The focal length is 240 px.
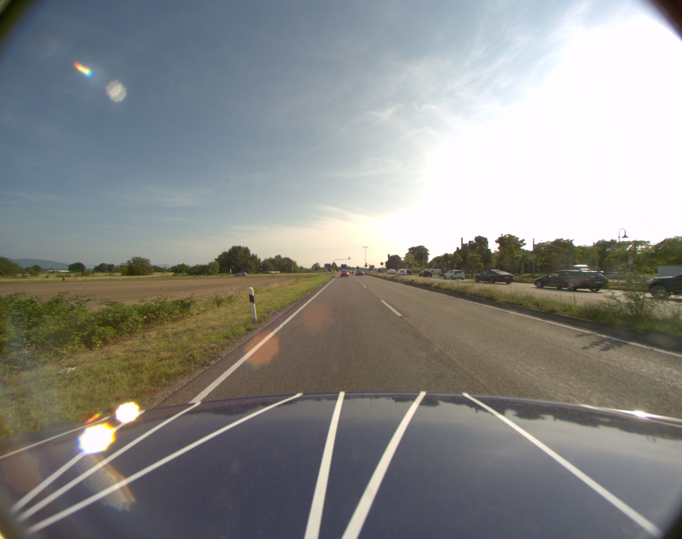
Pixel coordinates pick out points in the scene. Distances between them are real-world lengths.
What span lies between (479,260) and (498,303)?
3846 centimetres

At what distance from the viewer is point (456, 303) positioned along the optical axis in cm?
1056

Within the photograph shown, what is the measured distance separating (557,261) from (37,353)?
242ft

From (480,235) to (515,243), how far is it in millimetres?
18092

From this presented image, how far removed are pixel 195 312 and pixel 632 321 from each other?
14.5 metres

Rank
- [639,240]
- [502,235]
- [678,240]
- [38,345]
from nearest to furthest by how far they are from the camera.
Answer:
[38,345] → [502,235] → [678,240] → [639,240]

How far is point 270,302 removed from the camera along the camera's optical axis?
12.7m

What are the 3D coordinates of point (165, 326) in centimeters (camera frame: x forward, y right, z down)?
(874, -646, 199)

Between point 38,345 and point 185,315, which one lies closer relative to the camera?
point 38,345

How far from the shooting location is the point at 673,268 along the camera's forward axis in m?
37.4

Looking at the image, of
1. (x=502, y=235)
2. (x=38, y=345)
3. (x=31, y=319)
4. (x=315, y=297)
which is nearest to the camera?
(x=38, y=345)

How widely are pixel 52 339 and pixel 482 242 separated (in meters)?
56.0

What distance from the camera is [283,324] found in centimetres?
754

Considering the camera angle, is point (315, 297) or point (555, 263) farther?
point (555, 263)

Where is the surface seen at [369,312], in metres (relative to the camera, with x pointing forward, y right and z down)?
(9.19, 1.03, 1.54)

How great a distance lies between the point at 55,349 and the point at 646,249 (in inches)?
3168

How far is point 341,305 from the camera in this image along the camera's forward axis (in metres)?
11.1

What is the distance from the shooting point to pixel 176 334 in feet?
22.8

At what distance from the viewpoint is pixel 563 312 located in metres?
6.99

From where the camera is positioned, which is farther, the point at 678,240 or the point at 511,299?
the point at 678,240

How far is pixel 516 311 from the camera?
794 cm

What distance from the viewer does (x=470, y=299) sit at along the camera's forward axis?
10.9m

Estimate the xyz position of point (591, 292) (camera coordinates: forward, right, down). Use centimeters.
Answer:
(1668, 1733, 140)
